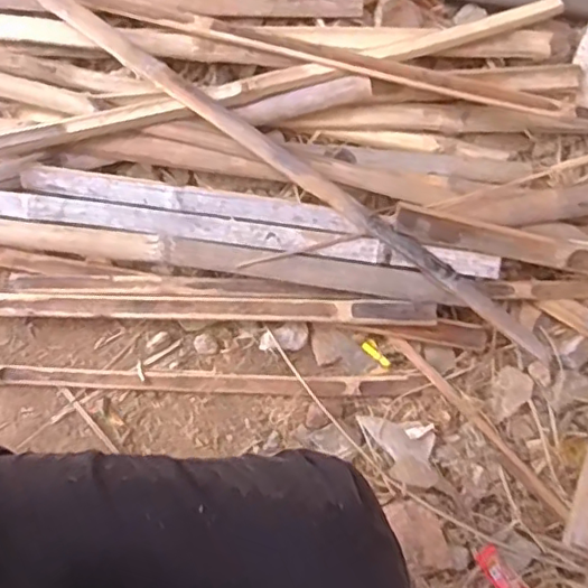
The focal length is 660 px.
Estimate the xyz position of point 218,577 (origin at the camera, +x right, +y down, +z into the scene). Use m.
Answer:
(-0.035, 0.131, 0.312)

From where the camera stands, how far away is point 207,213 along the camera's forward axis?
2.326 ft

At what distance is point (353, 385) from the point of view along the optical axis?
73.9cm

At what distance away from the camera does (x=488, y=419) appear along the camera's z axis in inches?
28.54

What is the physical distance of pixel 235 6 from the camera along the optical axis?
755 millimetres

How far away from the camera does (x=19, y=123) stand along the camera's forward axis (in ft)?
2.345

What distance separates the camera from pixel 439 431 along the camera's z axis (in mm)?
738

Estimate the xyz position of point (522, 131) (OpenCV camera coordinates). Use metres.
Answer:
(0.258, -0.184, 0.750)

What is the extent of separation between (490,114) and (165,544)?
0.601 meters

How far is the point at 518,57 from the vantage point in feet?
2.437

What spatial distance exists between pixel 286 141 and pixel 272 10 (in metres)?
0.154

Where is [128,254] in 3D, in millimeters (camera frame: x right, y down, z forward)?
(-180, -43, 714)

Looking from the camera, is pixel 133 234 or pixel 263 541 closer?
pixel 263 541

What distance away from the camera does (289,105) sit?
72.4cm

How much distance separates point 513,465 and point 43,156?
61.4 centimetres

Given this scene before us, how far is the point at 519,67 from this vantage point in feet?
2.439

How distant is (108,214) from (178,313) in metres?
0.131

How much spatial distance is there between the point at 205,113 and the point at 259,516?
1.609ft

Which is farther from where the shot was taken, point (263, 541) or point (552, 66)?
point (552, 66)

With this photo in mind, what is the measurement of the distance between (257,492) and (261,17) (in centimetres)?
59.2
